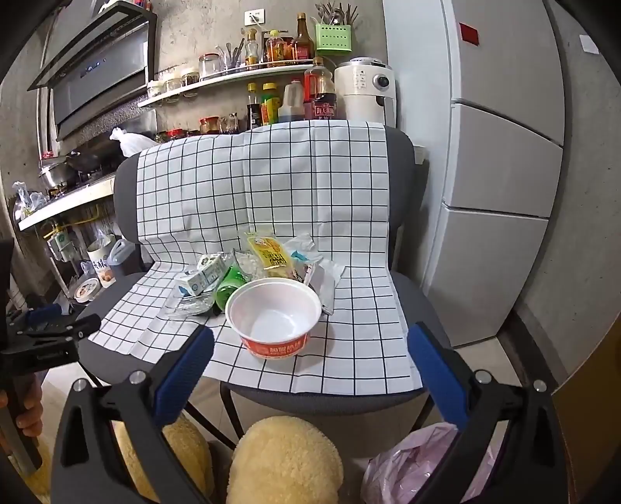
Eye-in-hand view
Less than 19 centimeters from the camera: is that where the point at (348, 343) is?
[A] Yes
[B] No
B
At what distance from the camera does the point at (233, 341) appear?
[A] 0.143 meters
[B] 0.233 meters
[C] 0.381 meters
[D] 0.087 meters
C
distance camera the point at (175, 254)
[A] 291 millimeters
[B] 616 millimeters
B
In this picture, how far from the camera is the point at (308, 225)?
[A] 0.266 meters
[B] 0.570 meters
B
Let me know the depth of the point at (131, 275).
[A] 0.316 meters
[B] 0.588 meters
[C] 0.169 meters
B
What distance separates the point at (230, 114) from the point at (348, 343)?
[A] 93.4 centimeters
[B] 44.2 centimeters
A
